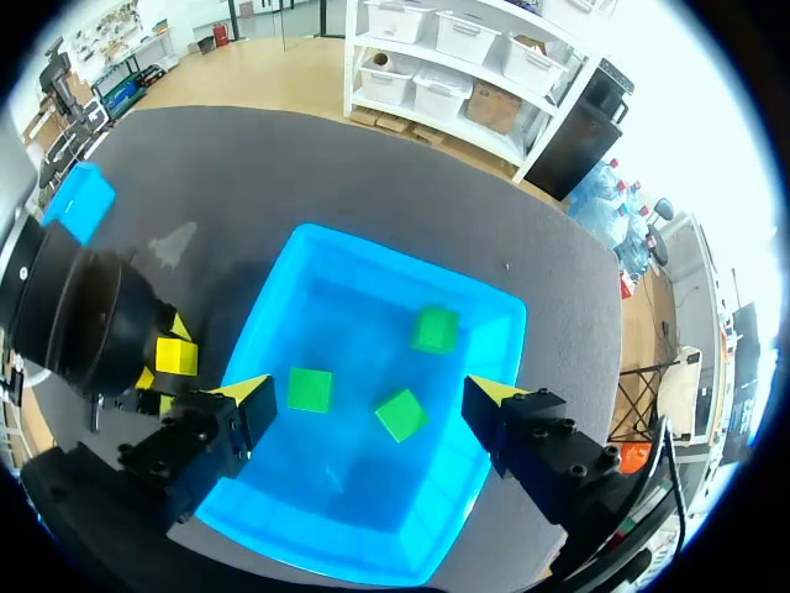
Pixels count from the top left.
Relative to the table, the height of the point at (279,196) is 0.0 inches.
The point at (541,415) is 6.0 inches above the table.
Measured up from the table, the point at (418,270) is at 2.9 inches.
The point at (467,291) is 2.8 inches above the table.
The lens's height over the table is 8.6 inches.
